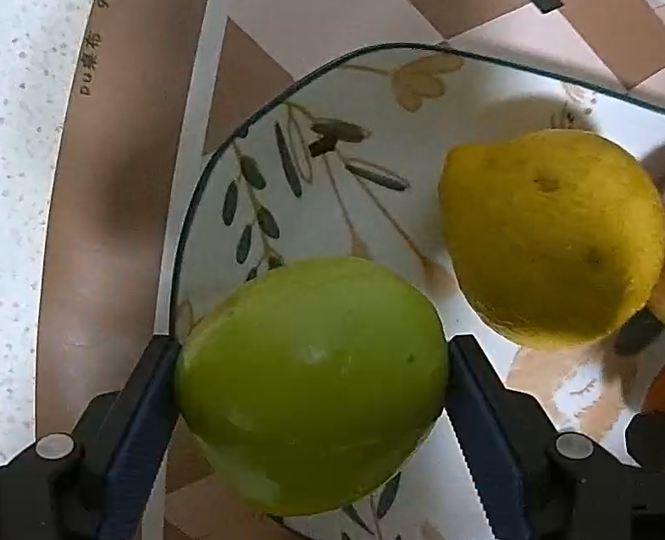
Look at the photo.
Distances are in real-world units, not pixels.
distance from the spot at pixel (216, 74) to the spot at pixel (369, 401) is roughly 4.5 inches
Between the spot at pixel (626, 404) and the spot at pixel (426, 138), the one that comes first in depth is the spot at pixel (426, 138).
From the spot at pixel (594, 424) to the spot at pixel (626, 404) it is 0.7 inches.
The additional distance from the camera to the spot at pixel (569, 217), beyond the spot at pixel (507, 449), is 1.4 inches.
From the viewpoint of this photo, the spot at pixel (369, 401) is 3.9 inches away.
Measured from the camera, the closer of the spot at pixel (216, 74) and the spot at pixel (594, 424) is the spot at pixel (216, 74).
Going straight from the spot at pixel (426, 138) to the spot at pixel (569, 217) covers 2.3 inches.
